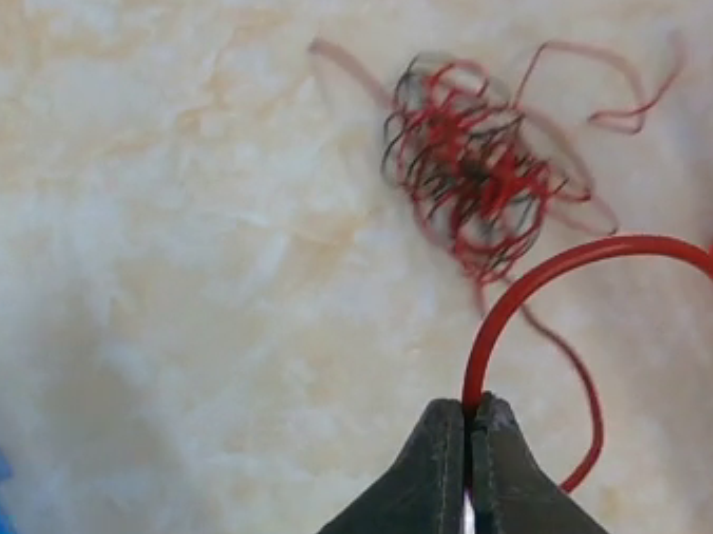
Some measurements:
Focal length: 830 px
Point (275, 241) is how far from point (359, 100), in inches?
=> Close to 3.8 inches.
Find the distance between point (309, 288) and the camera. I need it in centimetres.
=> The camera is 42.7 centimetres from point (309, 288).
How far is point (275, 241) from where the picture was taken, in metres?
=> Its depth is about 0.431 metres.
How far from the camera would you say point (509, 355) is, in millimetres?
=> I'd estimate 442 millimetres.
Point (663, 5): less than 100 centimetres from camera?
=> yes
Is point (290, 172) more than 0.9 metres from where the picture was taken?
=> no
